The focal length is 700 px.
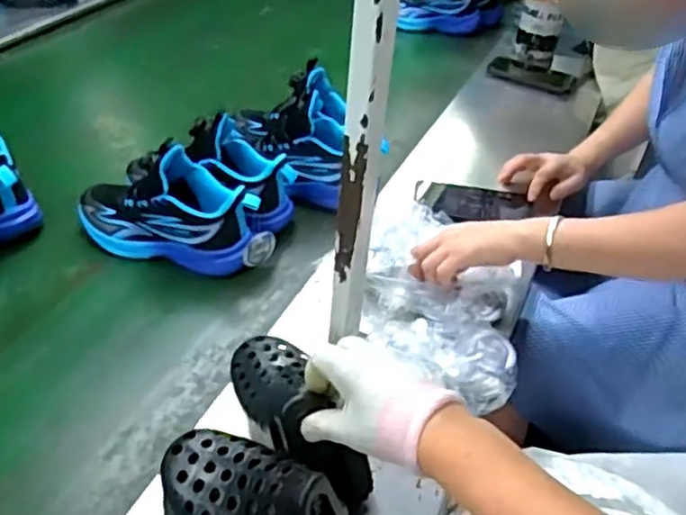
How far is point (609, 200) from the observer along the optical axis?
1141 millimetres

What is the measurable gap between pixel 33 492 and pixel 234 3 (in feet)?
4.16

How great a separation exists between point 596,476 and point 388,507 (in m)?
0.24

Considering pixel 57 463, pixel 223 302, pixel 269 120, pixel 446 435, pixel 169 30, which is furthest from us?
pixel 169 30

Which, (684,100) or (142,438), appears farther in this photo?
(684,100)

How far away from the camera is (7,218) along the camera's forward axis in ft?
2.81

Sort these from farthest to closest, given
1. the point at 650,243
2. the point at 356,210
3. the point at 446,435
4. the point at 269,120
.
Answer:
the point at 269,120 > the point at 650,243 > the point at 356,210 > the point at 446,435

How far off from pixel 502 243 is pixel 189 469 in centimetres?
40.7

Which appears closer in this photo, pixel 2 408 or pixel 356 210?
pixel 356 210

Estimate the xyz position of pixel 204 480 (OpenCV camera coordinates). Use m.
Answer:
(-0.099, 0.160, 0.501)

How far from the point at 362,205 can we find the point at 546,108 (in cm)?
102.2

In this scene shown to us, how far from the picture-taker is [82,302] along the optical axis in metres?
0.81

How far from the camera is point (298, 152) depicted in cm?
95.0

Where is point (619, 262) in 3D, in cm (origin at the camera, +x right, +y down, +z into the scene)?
(28.8, 0.5, 72.5)

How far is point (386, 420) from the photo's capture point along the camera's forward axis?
467 mm

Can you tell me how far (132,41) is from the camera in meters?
1.46

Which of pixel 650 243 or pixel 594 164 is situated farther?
pixel 594 164

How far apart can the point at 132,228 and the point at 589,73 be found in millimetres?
1003

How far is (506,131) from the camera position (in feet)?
5.09

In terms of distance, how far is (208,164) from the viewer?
881 millimetres

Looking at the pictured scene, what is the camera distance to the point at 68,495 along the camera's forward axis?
627 mm

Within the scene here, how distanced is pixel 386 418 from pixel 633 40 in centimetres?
62.6

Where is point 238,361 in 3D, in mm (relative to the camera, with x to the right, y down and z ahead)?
(-93, 92, 618)
